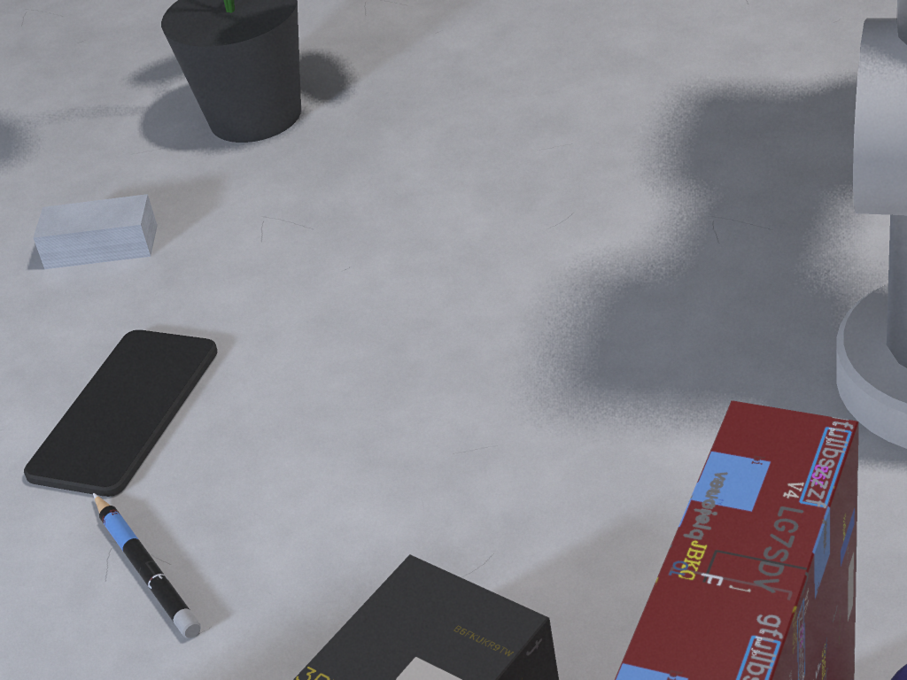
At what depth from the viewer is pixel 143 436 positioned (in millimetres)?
1072

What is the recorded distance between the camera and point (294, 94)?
1.343 m

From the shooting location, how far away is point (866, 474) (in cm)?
96.9

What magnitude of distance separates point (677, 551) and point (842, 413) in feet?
1.268

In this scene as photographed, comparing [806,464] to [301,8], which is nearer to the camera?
[806,464]

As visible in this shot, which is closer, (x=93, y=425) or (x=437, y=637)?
(x=437, y=637)

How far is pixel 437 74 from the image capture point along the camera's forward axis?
54.59 inches

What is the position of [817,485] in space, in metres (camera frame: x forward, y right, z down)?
(0.672, 0.146, 0.058)

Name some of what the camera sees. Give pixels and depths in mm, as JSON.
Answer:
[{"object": "block", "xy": [96, 231], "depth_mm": 1226}, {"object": "phone", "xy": [120, 413], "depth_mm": 1093}]

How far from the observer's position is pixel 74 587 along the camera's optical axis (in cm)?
98.8

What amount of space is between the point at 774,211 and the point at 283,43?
0.402 metres

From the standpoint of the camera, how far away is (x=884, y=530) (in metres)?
0.934

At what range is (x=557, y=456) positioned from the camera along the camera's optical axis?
1.017m

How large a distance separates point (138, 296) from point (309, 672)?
447 millimetres

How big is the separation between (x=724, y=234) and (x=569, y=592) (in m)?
0.340

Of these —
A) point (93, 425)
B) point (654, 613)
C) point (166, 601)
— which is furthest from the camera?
point (93, 425)

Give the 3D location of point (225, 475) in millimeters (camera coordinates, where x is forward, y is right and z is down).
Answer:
(1045, -142, 85)

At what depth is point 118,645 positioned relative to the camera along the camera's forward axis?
94.8 centimetres
